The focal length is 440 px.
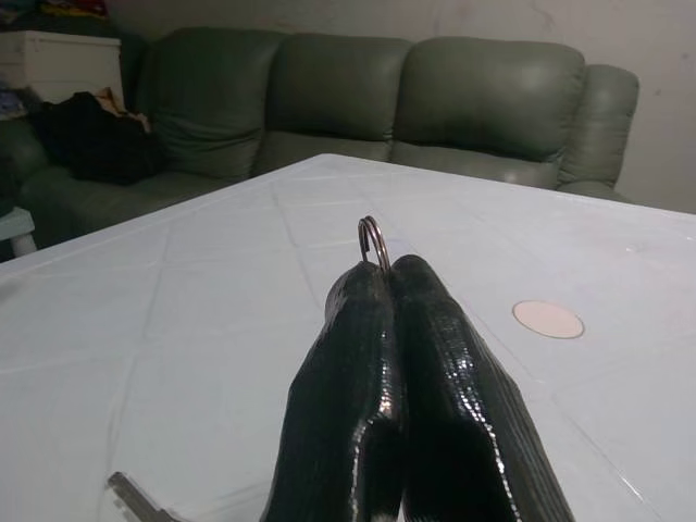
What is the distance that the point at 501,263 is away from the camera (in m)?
0.407

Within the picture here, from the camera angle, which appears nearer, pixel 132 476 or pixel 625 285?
pixel 132 476

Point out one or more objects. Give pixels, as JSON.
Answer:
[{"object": "metal key ring", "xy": [376, 239]}]

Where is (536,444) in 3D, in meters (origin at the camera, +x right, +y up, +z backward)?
(0.026, -0.026, -0.061)

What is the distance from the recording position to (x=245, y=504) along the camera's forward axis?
0.174 meters

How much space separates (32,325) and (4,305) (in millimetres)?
38

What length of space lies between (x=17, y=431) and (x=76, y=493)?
2.06 inches

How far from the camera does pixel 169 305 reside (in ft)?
0.997

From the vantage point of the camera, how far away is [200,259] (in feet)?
1.215

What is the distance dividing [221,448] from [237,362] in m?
0.062

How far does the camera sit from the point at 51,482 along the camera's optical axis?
0.178 metres

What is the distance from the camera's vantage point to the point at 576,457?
211 millimetres

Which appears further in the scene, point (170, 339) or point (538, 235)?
point (538, 235)

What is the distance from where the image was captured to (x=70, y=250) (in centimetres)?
36.9

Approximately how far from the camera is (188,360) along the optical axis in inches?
9.92

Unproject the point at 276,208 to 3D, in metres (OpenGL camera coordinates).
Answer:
(-0.083, 0.056, -0.500)

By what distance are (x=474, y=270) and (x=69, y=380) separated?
308 mm

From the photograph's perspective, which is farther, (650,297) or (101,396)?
(650,297)
